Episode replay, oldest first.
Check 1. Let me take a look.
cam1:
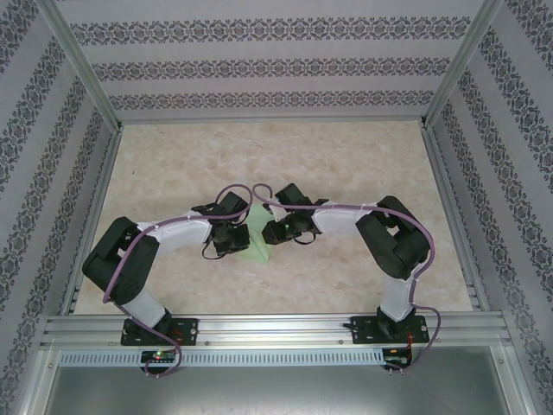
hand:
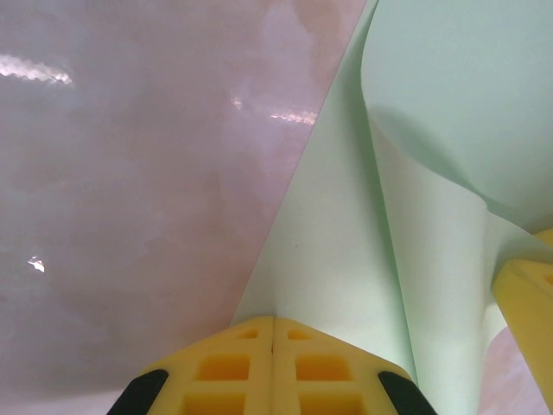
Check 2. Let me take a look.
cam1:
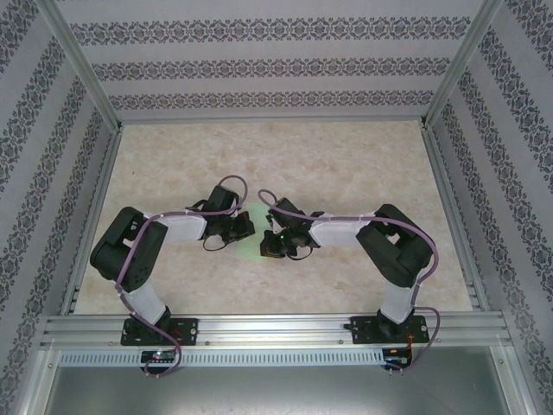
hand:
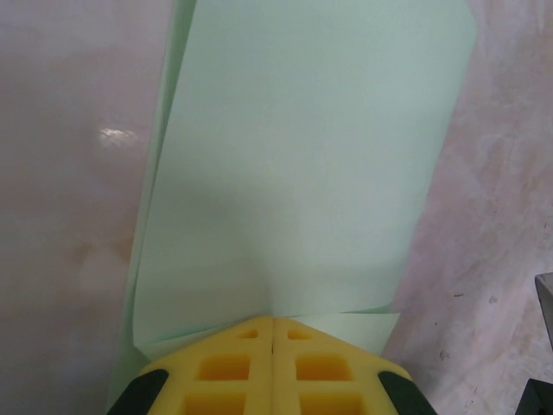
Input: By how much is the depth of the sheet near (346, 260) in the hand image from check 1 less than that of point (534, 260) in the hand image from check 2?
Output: 14cm.
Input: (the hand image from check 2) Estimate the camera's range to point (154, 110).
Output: 6cm.
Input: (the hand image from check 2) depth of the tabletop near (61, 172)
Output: 6cm.
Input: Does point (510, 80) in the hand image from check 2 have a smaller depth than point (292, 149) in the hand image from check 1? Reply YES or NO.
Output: NO.
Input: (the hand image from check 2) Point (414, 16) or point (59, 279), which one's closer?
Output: Point (59, 279).
